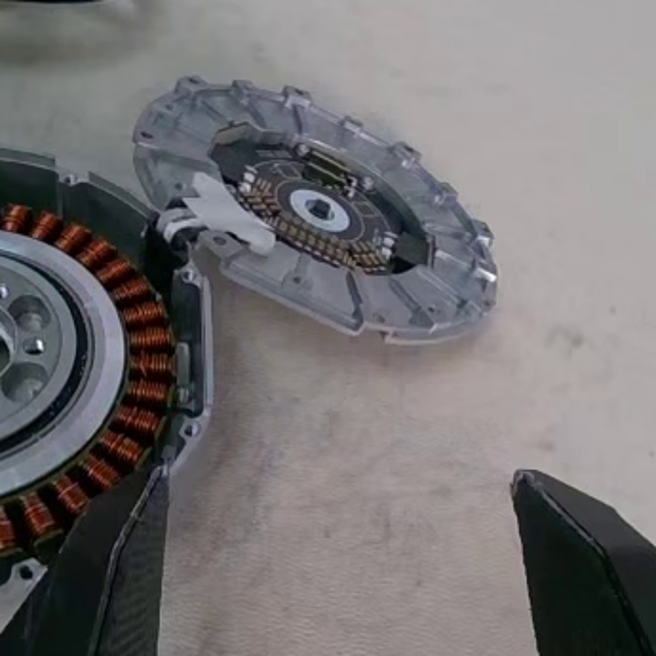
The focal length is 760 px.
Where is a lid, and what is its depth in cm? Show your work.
Position in the image: (326, 215)
Endpoints: (140, 117), (493, 304)
Apparent span = sqrt((493 - 140)**2 + (304 - 117)**2) = 399 px
True span ~ 8.8 cm
Distance from the camera = focal length * true span / apparent span = 760 * 8.8 / 399 = 16.8 cm
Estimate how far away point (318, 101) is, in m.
0.222
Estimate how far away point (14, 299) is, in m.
0.130
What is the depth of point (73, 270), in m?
0.138
